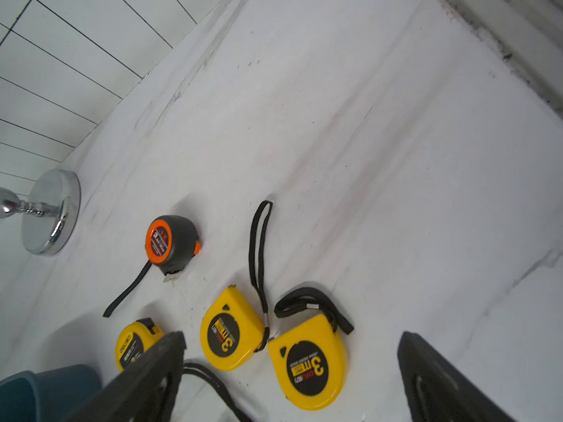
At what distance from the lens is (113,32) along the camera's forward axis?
1.195 feet

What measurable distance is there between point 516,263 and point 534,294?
0.065 ft

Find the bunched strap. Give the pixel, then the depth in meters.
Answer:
(321, 298), 0.204 meters

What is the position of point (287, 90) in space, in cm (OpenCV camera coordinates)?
(0.8, -12.9, 27.0)

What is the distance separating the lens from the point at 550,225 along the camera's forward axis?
152 mm

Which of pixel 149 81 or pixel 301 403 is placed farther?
pixel 149 81

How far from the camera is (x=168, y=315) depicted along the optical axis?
287 mm

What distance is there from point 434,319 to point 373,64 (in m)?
0.219

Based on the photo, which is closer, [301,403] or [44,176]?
[301,403]

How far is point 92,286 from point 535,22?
1.875 feet

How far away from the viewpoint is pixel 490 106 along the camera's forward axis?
180mm

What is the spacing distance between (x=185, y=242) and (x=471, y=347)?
0.866 feet

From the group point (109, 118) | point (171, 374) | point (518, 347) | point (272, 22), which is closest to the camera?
point (171, 374)

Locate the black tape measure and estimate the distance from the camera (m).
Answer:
(168,239), 0.258 m

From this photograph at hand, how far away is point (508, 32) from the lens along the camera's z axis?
0.601ft

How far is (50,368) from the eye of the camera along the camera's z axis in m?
0.373

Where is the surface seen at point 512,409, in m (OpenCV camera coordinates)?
(0.147, 0.118, 0.144)

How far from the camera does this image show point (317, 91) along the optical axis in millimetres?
251

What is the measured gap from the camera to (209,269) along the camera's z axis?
272 mm
